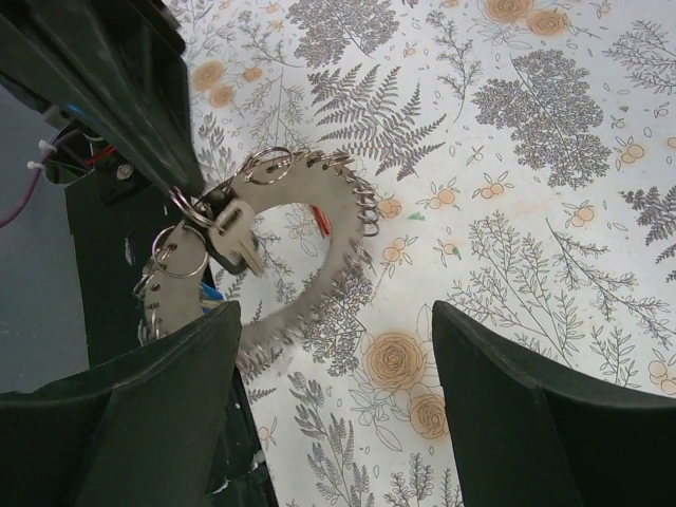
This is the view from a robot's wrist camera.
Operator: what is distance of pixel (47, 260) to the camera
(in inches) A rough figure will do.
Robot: It's roughly 16 inches from the lens.
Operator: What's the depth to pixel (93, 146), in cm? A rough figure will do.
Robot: Roughly 45 centimeters.
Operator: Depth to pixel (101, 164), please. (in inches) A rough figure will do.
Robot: Looks like 17 inches.
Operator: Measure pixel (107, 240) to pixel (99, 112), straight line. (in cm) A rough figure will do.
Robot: About 28 centimeters.
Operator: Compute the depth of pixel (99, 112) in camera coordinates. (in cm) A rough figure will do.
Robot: 15 centimeters from the camera.
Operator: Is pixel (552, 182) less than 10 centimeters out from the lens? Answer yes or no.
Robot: no
